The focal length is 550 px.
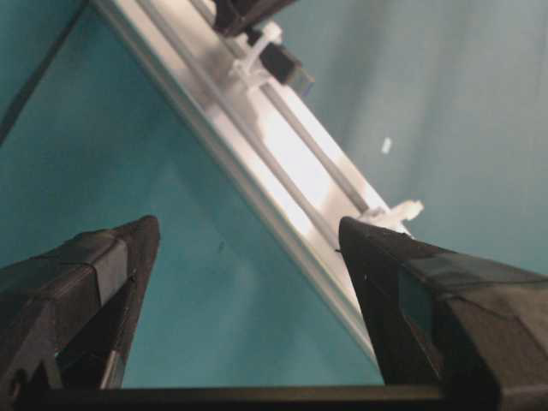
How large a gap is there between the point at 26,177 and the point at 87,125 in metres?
0.046

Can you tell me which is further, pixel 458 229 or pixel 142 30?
pixel 458 229

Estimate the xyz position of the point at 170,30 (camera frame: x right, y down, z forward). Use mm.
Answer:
(-52, -94, 329)

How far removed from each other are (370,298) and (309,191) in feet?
0.567

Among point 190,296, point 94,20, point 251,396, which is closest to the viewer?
point 251,396

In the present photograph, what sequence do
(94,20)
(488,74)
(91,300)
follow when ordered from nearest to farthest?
(91,300), (94,20), (488,74)

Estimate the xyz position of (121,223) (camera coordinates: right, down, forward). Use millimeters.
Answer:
(-75, 18, 305)

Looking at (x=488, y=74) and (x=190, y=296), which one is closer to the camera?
(x=190, y=296)

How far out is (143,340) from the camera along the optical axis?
0.286 m

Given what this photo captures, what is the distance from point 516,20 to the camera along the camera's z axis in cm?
45.9

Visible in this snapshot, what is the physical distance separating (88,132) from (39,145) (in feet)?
0.091

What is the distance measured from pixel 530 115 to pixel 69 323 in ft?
1.368

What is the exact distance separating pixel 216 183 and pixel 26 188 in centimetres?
10.4

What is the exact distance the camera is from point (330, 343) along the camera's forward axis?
12.36 inches

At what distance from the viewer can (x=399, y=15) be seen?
0.423m

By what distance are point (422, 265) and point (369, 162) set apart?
267 millimetres

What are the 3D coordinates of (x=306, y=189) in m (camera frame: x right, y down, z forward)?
(0.027, -0.001, 0.316)

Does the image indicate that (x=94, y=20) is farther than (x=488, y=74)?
No

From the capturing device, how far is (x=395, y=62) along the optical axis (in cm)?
40.5

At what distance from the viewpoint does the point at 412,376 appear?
122mm

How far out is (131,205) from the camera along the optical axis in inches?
12.26

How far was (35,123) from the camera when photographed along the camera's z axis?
1.027 feet

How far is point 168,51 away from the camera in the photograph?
324 mm
